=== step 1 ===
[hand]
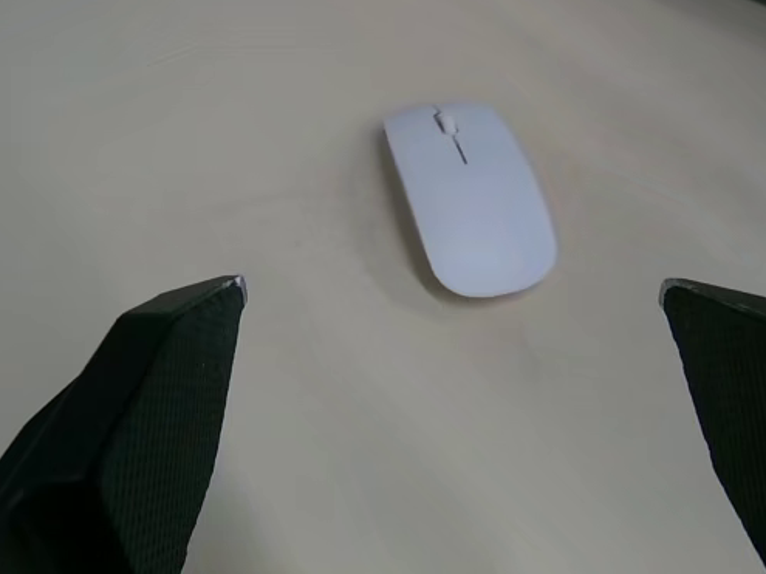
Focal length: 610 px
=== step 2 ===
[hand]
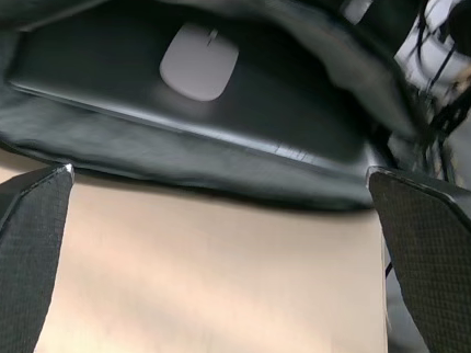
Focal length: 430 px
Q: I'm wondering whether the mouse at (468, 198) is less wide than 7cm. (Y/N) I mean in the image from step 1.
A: Y
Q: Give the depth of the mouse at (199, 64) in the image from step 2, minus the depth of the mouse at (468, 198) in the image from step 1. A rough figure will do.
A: 8cm
